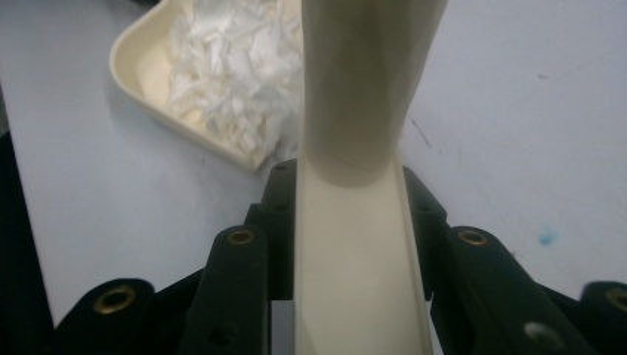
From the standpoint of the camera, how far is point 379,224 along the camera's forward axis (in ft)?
0.260

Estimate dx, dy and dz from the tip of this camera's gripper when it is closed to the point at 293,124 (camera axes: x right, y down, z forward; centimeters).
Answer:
(-2.0, -3.7, 7.5)

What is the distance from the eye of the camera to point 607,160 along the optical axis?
0.631 feet

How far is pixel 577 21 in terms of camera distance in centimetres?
24.6

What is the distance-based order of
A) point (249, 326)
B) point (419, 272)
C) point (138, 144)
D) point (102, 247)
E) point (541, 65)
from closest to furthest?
1. point (249, 326)
2. point (419, 272)
3. point (102, 247)
4. point (138, 144)
5. point (541, 65)

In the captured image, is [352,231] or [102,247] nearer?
[352,231]

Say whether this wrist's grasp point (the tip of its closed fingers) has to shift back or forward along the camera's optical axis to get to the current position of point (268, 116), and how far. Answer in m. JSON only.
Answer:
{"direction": "forward", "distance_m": 0.077}

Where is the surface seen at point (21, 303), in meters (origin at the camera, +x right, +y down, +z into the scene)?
(-0.132, 0.057, 0.145)

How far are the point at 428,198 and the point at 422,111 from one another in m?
0.126

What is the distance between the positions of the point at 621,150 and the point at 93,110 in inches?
12.54

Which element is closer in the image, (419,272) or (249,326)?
(249,326)

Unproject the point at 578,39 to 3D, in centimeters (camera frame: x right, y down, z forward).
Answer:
(19.8, -10.3, 23.7)

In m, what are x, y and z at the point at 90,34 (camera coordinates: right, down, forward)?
(-0.146, -0.094, 0.210)

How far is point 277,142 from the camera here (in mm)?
183

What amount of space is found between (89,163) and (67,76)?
0.218 feet

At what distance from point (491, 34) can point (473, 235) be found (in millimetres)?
220

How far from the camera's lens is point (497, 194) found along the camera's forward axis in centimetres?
17.8

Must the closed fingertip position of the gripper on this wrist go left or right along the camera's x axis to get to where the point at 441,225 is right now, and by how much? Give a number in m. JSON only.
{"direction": "right", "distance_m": 0.022}

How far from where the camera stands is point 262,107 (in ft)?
0.627

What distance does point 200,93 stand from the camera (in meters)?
0.192

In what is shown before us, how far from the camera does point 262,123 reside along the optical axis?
0.188 meters

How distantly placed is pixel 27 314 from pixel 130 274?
4.6cm

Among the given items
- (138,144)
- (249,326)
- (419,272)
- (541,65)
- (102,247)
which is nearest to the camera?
(249,326)

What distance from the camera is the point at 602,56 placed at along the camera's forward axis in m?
0.231

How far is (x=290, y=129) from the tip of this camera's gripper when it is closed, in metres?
0.085

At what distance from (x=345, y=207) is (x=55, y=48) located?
0.229 meters

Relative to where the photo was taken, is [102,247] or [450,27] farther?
[450,27]
